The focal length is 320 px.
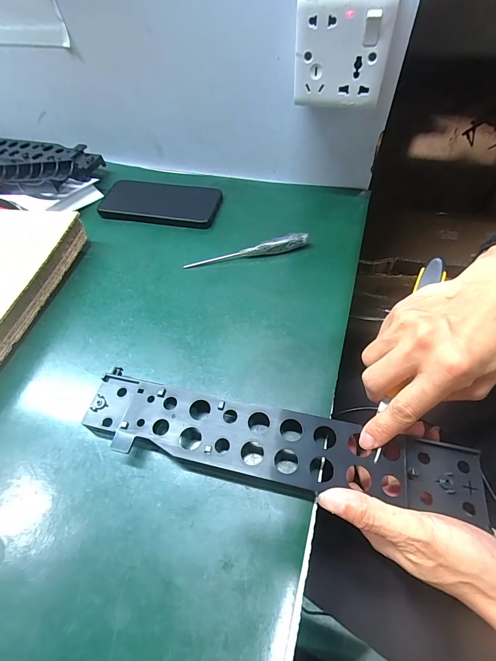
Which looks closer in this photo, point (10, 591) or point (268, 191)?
point (10, 591)

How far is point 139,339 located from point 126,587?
0.675 ft

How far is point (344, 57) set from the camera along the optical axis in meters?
0.306

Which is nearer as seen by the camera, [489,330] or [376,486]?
[489,330]

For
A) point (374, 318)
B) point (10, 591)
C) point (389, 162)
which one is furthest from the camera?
point (389, 162)

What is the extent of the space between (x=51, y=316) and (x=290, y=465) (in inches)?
11.79

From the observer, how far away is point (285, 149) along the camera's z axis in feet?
1.474

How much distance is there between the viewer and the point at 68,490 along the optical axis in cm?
25.8

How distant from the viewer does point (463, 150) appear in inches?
34.53

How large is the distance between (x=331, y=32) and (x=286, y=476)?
389 millimetres

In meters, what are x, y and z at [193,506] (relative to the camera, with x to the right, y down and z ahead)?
(-0.042, 0.135, 0.246)

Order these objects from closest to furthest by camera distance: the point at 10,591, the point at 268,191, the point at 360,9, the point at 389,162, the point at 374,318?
1. the point at 10,591
2. the point at 360,9
3. the point at 268,191
4. the point at 374,318
5. the point at 389,162

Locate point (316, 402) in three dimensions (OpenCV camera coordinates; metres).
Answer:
(0.062, 0.065, 0.288)

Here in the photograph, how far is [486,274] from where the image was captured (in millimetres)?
234

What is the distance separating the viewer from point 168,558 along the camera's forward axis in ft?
0.747

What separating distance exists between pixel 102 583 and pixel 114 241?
1.214 ft

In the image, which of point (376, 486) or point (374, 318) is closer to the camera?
point (376, 486)

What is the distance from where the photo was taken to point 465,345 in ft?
0.653

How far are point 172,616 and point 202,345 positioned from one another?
0.209m

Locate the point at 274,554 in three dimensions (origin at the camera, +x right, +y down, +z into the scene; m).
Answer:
(0.019, 0.159, 0.228)

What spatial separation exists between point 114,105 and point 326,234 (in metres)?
0.348

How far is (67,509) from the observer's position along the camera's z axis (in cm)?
24.9

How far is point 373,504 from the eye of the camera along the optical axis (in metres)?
0.215
